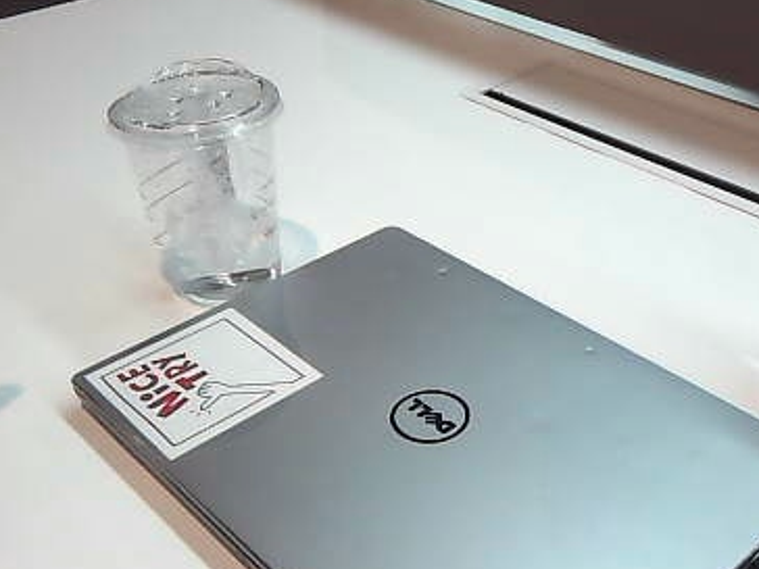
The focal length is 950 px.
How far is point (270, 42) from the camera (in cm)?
95.8
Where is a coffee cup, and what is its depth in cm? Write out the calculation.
Location: (203, 182)
Endpoints: (176, 64), (257, 280)
Apparent span = √((257 − 176)² + (280 − 64)²) = 231 px
True span ≈ 13.3 cm
Distance from the camera = focal length × true span ÷ apparent span = 950 × 13.3 ÷ 231 = 54.7 cm
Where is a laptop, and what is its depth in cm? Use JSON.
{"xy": [472, 490], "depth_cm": 43.5}
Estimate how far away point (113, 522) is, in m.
0.447
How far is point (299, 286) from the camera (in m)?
0.571
